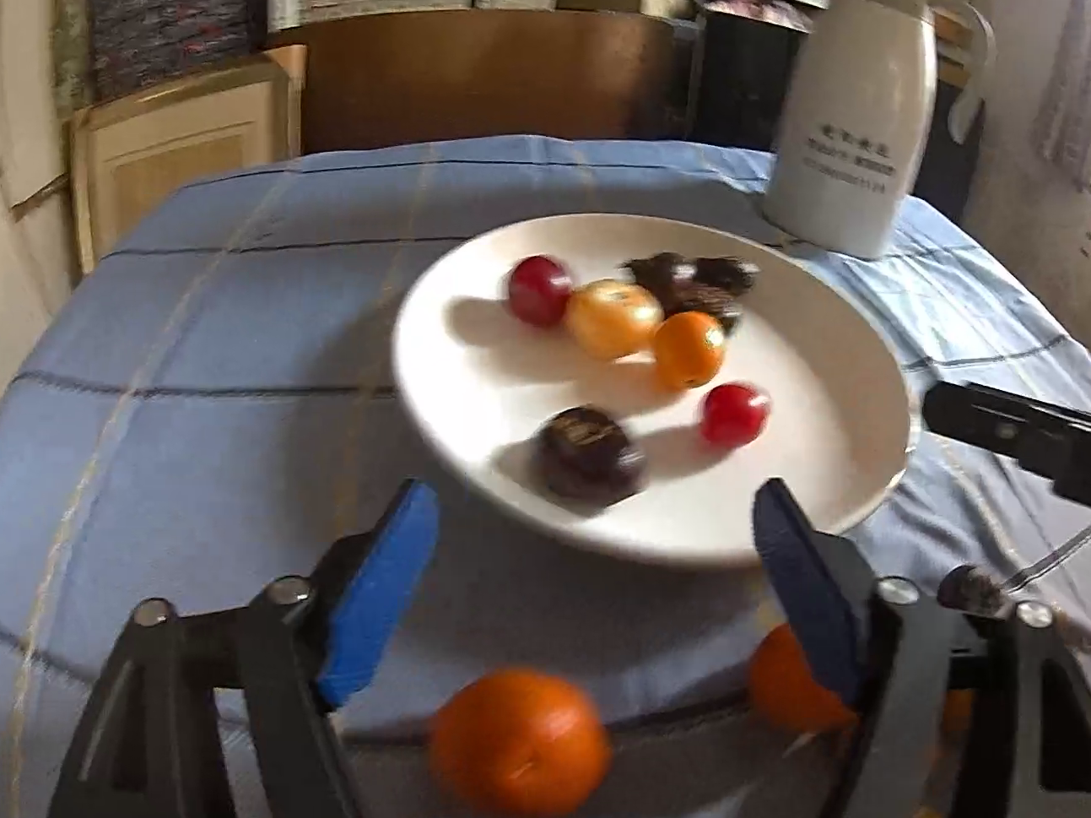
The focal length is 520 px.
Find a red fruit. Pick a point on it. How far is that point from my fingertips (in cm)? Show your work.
Where the fingertips would meet: at (591, 490), depth ≈ 13.1 cm
Red fruit: at (541, 284), depth ≈ 26.1 cm
Forward = object depth − fingertip depth = 26.1 − 13.1 = 13.0 cm
Right of the fingertips ≈ -2.6 cm
Down from the fingertips ≈ -7.1 cm
Total distance = √(forward² + right² + down²) = √(13.0² + (-2.6)² + (-7.1)²) = 15.0 cm
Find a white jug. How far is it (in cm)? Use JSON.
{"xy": [864, 78], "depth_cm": 34.5}
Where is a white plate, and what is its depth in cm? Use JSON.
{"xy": [480, 380], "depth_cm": 24.3}
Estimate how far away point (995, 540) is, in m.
0.20
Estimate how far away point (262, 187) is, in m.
0.43
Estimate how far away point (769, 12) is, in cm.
102.7
